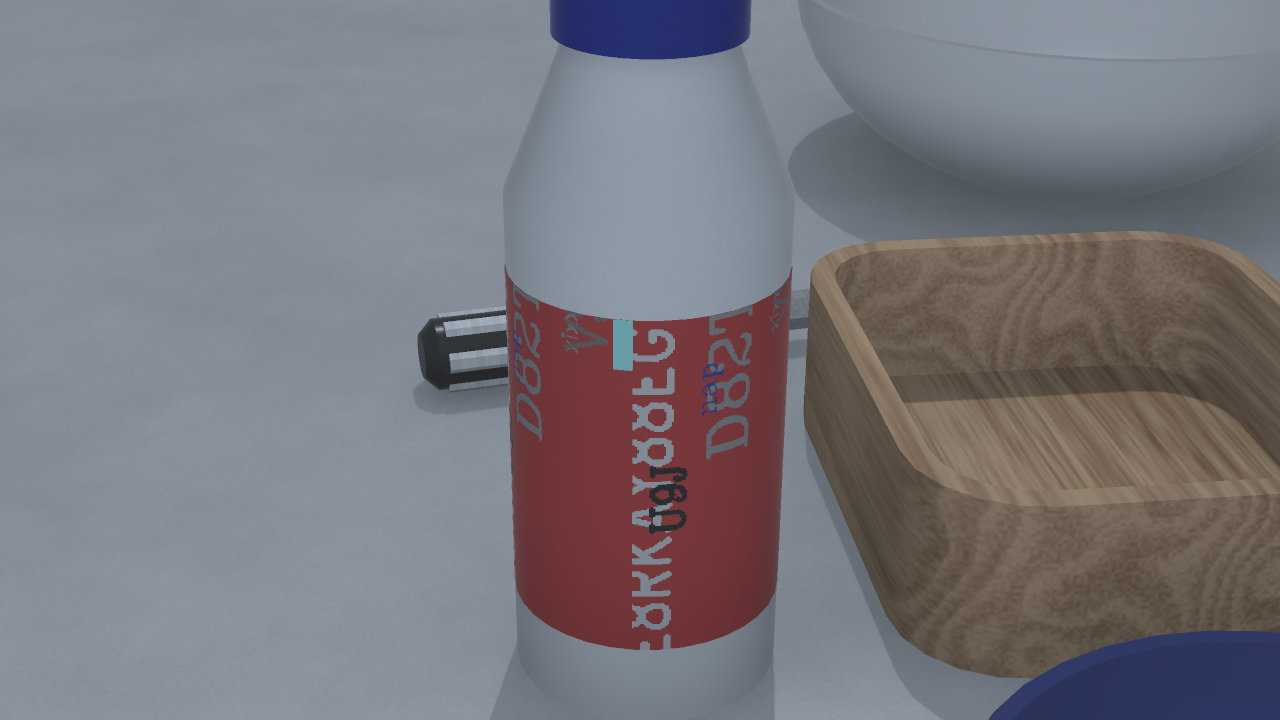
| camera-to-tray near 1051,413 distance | 379 mm |
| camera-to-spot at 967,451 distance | 363 mm |
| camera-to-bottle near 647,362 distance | 256 mm |
